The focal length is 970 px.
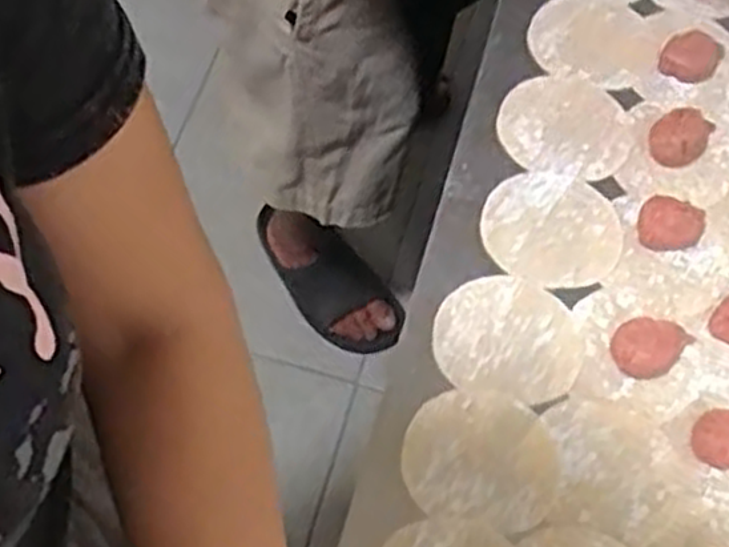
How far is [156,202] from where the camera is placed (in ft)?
1.08

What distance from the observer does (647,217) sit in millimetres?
601

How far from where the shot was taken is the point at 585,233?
0.60m

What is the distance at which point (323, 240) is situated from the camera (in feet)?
4.72

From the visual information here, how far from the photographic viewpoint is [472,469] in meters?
0.53

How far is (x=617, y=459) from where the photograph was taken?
1.768 feet

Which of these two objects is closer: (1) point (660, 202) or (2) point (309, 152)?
(1) point (660, 202)

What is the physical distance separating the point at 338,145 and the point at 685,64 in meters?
0.45

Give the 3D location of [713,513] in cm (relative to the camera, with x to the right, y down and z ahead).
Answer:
(18.7, 12.9, 52.8)

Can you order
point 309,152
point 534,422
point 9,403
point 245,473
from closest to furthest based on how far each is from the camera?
1. point 9,403
2. point 245,473
3. point 534,422
4. point 309,152

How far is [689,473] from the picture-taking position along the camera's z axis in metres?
0.54

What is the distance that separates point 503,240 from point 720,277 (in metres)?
0.13

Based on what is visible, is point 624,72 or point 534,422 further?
point 624,72

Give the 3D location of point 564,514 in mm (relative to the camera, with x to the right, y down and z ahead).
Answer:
(107, 129, 522)

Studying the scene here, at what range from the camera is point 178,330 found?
1.121 feet

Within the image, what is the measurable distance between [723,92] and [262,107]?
1.710ft

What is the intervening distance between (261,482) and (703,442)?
282 mm

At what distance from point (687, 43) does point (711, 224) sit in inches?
5.34

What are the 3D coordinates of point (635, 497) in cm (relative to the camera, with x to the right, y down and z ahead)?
(14.6, 12.1, 53.0)

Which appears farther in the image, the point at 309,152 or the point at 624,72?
the point at 309,152

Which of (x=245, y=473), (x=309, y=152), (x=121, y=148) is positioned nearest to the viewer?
(x=121, y=148)

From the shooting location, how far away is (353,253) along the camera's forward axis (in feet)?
4.82

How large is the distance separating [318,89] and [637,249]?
46.0 cm
